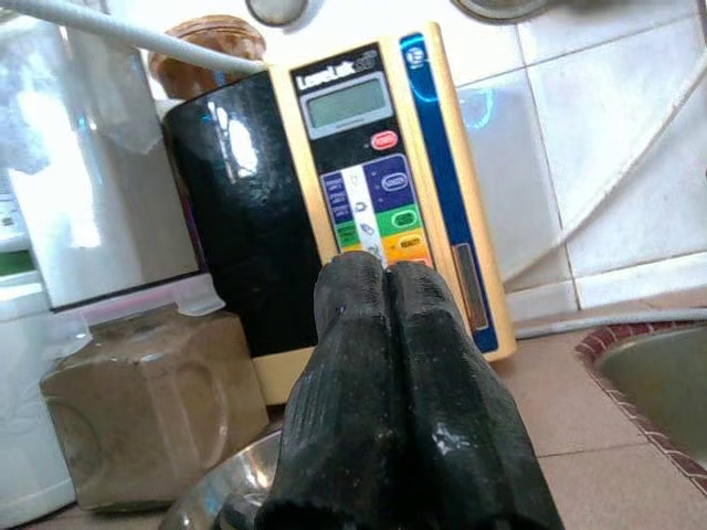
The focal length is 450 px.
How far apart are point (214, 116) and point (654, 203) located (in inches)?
17.93

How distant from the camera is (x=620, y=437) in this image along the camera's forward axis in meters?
0.250

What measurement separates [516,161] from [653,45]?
180mm

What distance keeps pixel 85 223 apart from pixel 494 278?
0.304 m

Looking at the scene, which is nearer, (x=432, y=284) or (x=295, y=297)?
(x=432, y=284)

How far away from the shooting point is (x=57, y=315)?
11.74 inches

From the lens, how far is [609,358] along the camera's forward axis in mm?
385

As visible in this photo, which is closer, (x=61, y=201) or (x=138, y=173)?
(x=61, y=201)

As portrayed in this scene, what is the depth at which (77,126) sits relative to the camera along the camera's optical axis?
30.8 cm

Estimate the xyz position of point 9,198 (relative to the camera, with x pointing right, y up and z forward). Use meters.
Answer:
(-0.272, 0.052, 0.344)

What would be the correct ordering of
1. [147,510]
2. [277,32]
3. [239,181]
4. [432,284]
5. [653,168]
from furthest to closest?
[277,32], [653,168], [239,181], [147,510], [432,284]

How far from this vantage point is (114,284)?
30.5 cm

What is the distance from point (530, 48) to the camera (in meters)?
0.486

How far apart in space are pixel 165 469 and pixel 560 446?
0.246 meters

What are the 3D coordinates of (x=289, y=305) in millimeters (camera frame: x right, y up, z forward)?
(-56, -34, 368)

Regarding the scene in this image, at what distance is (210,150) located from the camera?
37.1 centimetres

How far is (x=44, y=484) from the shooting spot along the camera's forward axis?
1.066ft

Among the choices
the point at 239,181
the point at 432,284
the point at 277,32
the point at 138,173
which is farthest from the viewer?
the point at 277,32

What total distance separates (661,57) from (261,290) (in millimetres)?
476

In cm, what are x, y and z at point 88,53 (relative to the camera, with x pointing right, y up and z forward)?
(-18.9, 14.9, 31.0)

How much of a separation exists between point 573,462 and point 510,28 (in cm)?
45.0

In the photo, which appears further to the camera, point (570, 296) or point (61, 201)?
point (570, 296)

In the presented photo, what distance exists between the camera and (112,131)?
0.321 metres
